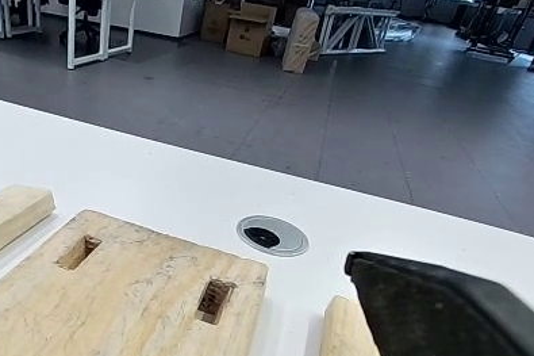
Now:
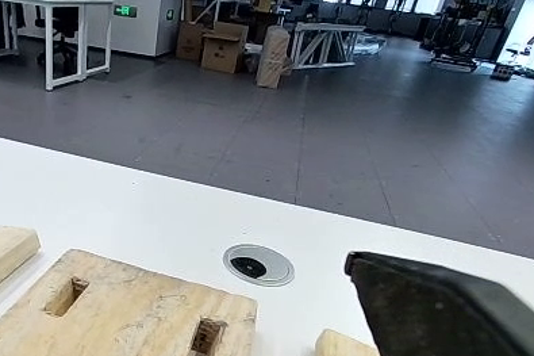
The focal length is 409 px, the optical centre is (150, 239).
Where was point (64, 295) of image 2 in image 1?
[76, 251]
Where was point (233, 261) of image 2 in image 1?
[246, 231]
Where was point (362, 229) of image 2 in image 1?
[379, 208]
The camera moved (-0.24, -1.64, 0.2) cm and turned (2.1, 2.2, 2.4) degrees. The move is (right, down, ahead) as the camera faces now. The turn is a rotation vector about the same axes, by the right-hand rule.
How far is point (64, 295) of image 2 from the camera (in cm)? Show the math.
Same point in image 1: (76, 251)
Lens distortion: small
Without the rotation = (76, 251) rotated by (-2.1, -2.2, -2.4) degrees = (60, 270)
Disparity in y = 270 - 295 = -25 px
Pixels from centre = 270 - 239 = 31 px
Depth = (focal length × move down - pixels from centre × move ahead) / disparity = (409 × (-1.64) - 31 × 0.2) / (-25) = (-670.76 - 6.2) / (-25) = -676.96 / (-25) = 27.1 cm
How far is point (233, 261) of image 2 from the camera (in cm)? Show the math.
Same point in image 1: (246, 231)
Lens distortion: small
Without the rotation = (246, 231) rotated by (-2.1, -2.2, -2.4) degrees = (229, 242)
Disparity in y = 242 - 261 = -19 px
Pixels from centre = 242 - 239 = 3 px
Depth = (focal length × move down - pixels from centre × move ahead) / disparity = (409 × (-1.64) - 3 × 0.2) / (-19) = (-670.76 - 0.6) / (-19) = -671.36 / (-19) = 35.3 cm
